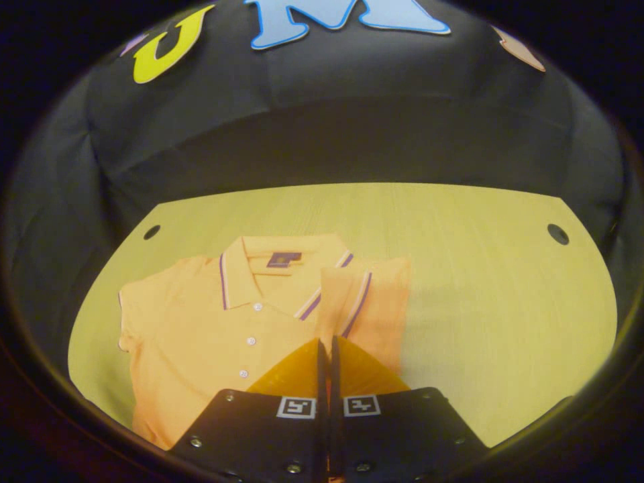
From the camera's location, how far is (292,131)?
1.151ft

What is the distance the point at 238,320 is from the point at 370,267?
165 millimetres

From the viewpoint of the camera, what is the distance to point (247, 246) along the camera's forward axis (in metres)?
0.307

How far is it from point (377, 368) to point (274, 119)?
42.7cm

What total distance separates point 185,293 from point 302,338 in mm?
187

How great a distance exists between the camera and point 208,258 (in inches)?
11.69

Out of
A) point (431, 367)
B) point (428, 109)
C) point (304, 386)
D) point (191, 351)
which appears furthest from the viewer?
point (428, 109)

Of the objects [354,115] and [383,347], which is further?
[354,115]

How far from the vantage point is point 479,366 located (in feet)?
0.407

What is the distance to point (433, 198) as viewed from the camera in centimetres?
33.9

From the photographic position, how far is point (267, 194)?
1.457 feet

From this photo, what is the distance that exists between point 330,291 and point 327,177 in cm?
29.4

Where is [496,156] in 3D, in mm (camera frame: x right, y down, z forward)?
(342, -195, 288)

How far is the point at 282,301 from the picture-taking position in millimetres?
224

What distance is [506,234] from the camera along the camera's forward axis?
0.785ft

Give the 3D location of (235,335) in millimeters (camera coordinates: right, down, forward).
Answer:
(-94, 114, 197)

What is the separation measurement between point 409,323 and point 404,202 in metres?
0.238

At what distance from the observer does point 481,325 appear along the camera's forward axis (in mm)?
157

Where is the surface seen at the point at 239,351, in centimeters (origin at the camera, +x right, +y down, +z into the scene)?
(-8.6, 12.7, 18.2)

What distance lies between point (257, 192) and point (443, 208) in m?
0.386

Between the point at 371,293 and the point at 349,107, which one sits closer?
the point at 371,293

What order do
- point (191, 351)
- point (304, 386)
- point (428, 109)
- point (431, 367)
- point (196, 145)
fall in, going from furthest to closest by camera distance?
point (196, 145) > point (428, 109) > point (191, 351) > point (431, 367) > point (304, 386)
